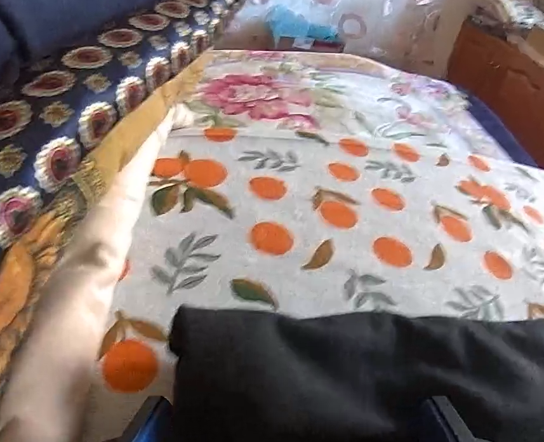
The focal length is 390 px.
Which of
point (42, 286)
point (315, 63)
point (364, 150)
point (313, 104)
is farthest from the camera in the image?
point (315, 63)

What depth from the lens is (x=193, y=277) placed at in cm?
15.3

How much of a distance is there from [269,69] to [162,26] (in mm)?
983

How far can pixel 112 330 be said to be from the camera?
0.425 ft

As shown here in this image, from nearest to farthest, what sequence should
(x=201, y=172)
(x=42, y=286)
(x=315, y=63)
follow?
(x=42, y=286) → (x=201, y=172) → (x=315, y=63)

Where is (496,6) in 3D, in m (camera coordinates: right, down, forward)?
(1.034, -1.121, 1.486)

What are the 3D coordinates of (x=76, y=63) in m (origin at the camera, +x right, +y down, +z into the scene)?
(-0.061, -0.053, 0.108)

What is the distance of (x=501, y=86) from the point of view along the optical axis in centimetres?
155.0

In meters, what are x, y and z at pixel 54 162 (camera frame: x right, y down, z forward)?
(-0.058, -0.018, 0.093)

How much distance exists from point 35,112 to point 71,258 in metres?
0.052

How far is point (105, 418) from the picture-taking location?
105 mm

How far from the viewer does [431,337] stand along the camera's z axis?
127 millimetres

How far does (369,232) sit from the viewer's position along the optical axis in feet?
0.619

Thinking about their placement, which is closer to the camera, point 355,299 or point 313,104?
point 355,299

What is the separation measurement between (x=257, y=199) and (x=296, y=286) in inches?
2.17

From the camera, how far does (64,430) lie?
9.1 cm

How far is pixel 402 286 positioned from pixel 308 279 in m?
0.043

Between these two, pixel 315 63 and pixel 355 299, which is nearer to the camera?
pixel 355 299

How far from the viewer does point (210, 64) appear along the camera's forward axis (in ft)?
3.444

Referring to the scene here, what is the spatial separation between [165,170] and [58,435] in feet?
0.474

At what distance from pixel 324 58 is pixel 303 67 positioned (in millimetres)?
129

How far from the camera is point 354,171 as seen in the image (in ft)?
0.749
